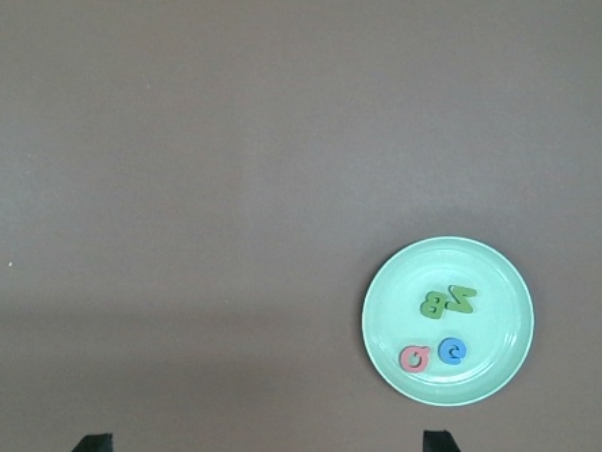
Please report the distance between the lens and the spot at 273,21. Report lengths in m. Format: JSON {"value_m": 0.642}
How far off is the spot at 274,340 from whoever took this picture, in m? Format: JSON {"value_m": 0.636}
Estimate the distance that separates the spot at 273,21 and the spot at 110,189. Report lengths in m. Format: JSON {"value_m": 0.284}
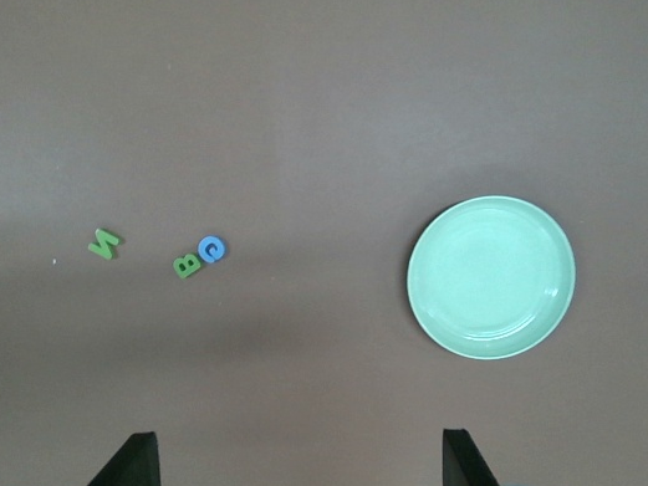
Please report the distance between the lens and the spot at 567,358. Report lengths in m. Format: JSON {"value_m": 0.597}
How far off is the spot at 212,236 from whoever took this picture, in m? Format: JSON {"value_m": 0.595}
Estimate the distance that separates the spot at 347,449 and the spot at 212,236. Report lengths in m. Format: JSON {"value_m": 0.327}
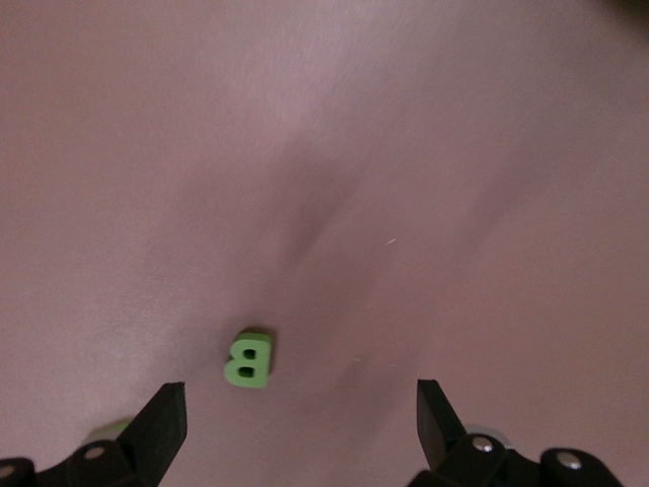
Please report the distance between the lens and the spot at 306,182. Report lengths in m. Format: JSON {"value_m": 0.208}
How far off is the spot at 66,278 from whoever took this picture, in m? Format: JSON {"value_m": 0.214}
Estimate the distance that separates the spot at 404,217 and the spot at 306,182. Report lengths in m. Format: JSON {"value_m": 0.056}
